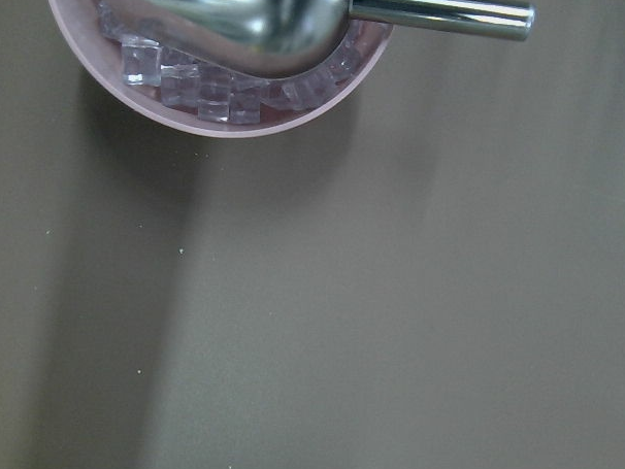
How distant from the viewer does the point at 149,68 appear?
291 mm

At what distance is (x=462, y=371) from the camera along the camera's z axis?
0.388m

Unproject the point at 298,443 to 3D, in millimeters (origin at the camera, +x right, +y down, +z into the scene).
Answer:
(-11, 166, 379)

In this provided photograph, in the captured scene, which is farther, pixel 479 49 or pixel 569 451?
pixel 569 451

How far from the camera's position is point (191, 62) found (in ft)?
0.976

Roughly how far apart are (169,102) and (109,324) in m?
0.173

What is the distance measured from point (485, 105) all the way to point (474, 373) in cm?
21.5

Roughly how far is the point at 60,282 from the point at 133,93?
162 millimetres

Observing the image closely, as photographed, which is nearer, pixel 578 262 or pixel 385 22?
pixel 385 22

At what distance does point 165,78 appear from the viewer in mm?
297

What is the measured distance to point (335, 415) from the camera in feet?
1.248

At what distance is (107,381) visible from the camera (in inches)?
14.23

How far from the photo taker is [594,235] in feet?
1.281

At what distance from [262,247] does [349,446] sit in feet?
0.574

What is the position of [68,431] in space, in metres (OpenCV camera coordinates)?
(-0.186, 0.150, 0.361)

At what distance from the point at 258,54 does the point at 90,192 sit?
0.172 meters

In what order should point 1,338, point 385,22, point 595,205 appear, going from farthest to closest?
point 595,205, point 1,338, point 385,22

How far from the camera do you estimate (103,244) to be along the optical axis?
1.162 feet

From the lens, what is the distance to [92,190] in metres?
0.351

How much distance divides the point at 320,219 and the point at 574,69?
0.774ft

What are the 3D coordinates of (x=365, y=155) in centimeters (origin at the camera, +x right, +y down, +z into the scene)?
(4.1, -6.1, 36.9)

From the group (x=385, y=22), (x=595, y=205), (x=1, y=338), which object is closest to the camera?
(x=385, y=22)
